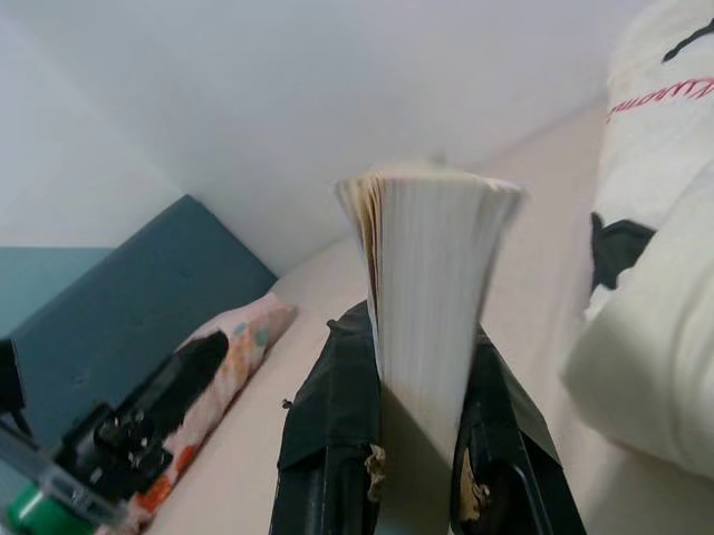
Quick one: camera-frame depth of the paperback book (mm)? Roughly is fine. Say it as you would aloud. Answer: sixty-seven millimetres
